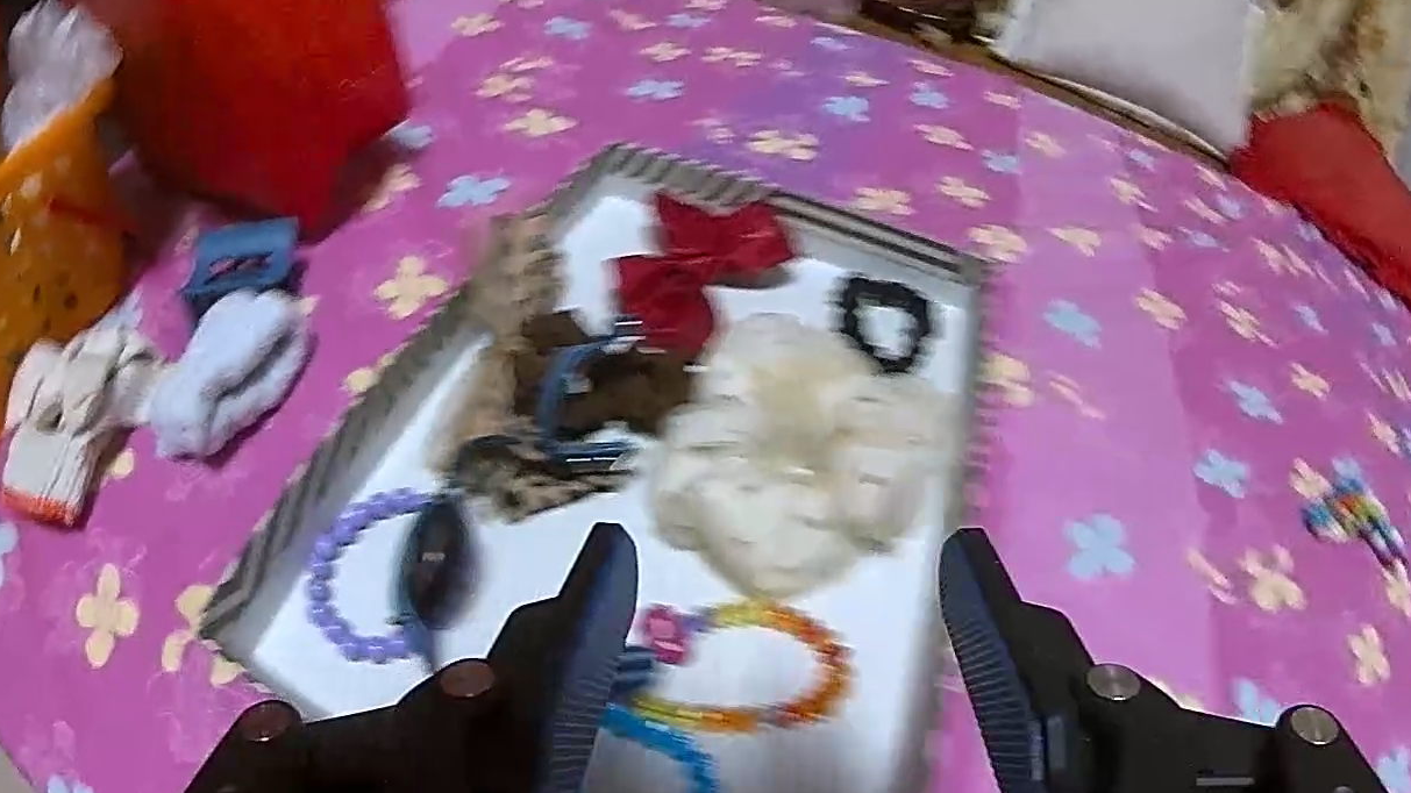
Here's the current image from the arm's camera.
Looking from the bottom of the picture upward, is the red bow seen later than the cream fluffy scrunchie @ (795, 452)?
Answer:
Yes.
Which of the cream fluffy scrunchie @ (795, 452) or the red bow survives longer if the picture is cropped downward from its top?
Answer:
The cream fluffy scrunchie.
